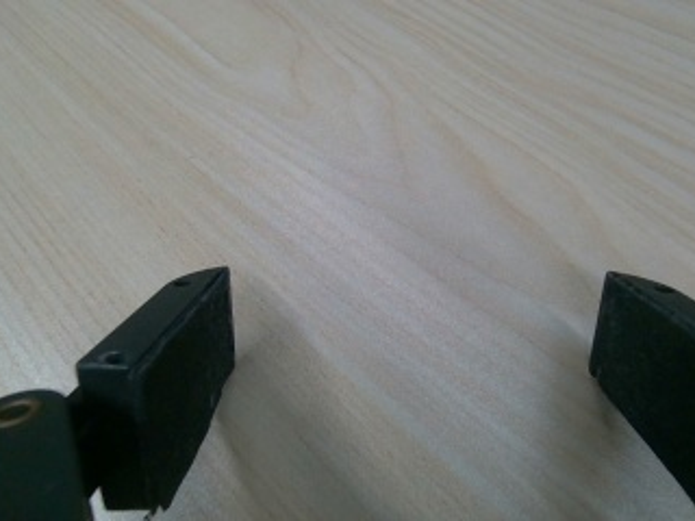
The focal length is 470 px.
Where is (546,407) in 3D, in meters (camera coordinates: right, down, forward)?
(0.042, 0.031, 0.099)

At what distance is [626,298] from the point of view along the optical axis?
7.9 centimetres

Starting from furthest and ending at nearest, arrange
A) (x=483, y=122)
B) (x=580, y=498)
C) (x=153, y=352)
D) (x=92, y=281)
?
(x=483, y=122) > (x=92, y=281) > (x=580, y=498) > (x=153, y=352)

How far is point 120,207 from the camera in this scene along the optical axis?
0.418 feet

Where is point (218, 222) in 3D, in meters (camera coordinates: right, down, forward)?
(-0.033, -0.010, 0.124)

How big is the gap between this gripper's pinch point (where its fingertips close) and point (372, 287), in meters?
0.008

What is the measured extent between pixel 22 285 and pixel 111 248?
0.022 m

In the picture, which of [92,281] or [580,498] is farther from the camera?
[92,281]

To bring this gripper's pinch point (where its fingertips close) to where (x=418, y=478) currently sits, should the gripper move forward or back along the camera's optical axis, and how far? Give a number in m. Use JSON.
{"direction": "back", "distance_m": 0.019}

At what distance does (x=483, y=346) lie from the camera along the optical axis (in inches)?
4.15

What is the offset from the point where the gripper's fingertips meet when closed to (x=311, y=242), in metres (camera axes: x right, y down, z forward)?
(-0.022, -0.013, 0.008)

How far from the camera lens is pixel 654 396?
0.073 metres

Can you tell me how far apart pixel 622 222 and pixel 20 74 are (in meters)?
0.186

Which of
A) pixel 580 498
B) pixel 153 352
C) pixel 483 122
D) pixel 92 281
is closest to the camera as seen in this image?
pixel 153 352

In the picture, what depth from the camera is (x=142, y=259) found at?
0.392 ft

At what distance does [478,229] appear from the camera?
0.120 metres

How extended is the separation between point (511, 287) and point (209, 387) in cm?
7.2

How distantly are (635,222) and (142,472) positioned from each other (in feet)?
0.402

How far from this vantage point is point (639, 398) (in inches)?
3.02

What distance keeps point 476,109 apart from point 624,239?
0.056 metres

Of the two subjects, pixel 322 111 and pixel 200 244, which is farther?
pixel 322 111

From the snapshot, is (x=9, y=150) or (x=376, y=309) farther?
(x=9, y=150)

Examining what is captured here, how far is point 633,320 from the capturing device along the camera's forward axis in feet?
0.255

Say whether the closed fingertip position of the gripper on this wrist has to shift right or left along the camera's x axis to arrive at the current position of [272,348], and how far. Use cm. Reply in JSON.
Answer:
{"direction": "left", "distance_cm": 3.0}

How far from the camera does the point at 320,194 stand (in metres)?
0.127

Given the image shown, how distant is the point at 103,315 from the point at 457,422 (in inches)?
3.33

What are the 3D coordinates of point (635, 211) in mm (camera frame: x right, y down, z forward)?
(76, -13, 121)
